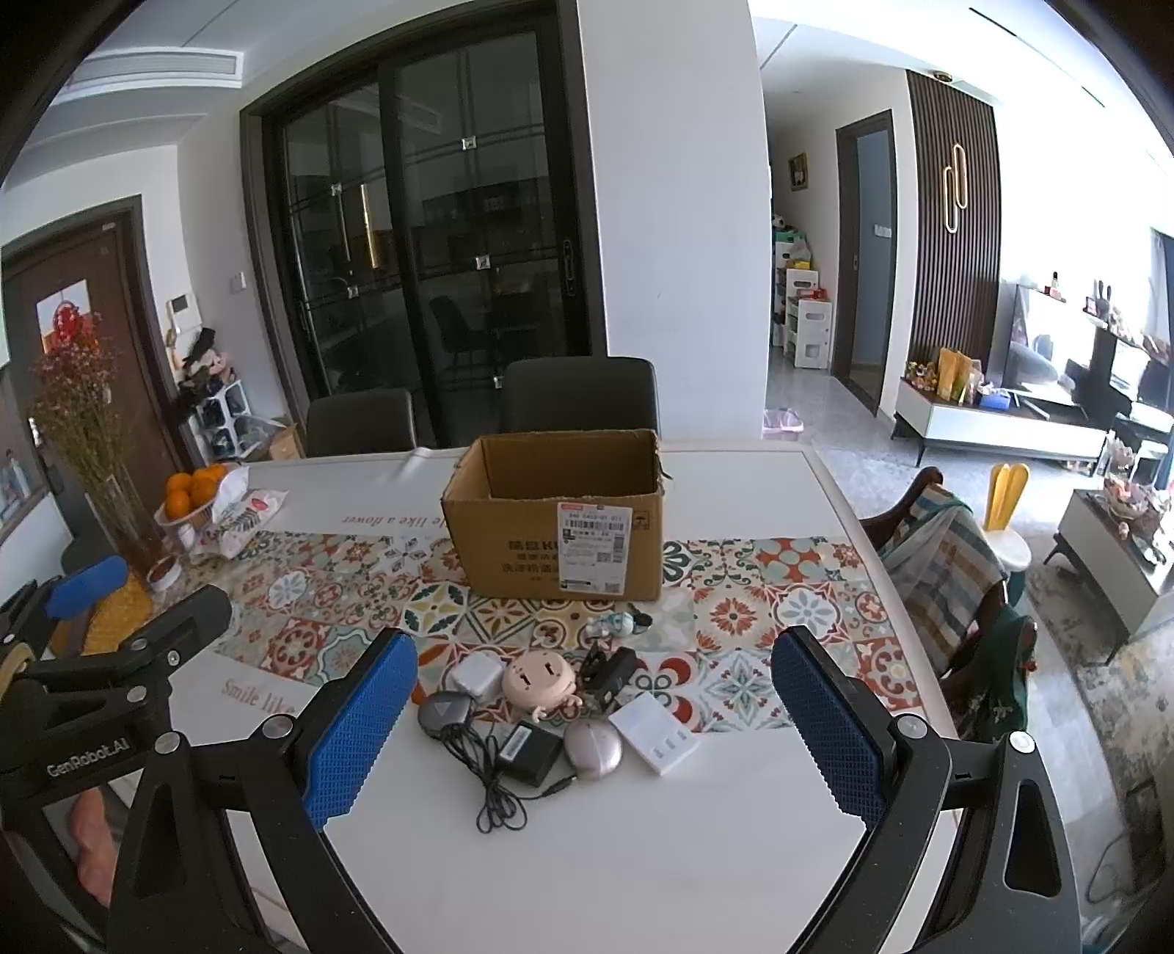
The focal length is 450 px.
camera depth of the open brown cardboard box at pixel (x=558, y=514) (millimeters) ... 449
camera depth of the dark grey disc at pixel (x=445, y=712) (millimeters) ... 371
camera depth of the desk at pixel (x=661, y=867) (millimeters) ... 265
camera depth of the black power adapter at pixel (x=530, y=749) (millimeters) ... 338
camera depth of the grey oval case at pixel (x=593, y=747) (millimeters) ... 337
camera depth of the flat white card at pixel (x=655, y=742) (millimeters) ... 347
